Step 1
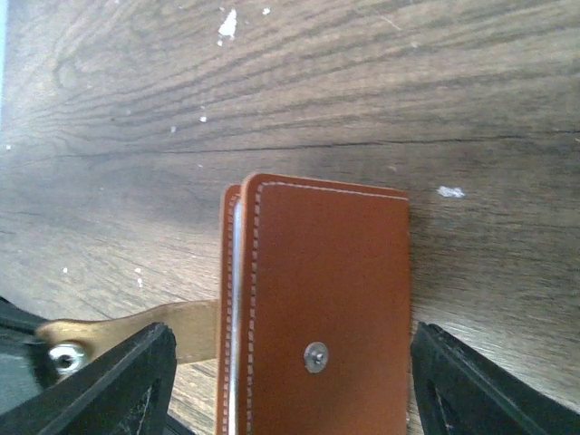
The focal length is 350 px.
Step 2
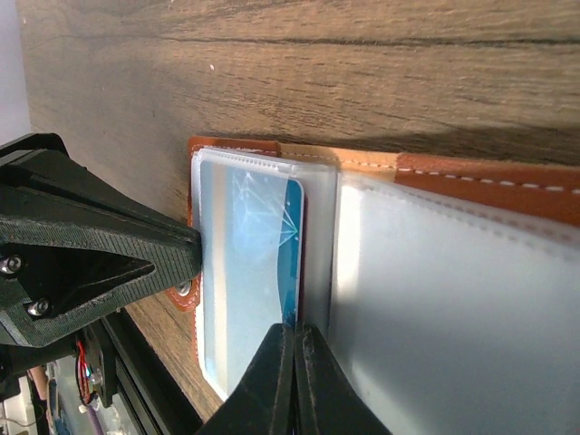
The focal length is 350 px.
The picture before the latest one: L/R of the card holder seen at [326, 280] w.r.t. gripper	Right
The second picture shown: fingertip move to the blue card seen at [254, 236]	Left by 1 cm; up by 2 cm; forward by 2 cm
